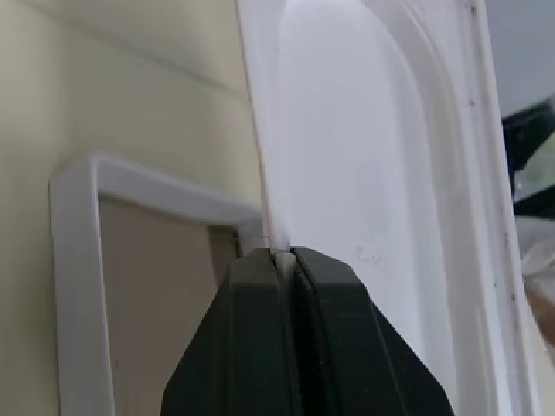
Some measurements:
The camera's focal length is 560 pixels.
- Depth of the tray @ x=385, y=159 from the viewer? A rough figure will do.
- 158 mm
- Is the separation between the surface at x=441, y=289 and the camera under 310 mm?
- yep
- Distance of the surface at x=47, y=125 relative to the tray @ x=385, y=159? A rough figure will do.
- 109 mm
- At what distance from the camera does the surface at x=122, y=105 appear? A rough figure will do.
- 214 mm
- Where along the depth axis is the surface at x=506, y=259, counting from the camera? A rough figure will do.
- 162 mm
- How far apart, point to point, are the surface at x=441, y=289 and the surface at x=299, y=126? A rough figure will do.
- 62 mm
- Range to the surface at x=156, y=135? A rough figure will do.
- 224 mm
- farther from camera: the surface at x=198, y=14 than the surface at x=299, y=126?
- yep
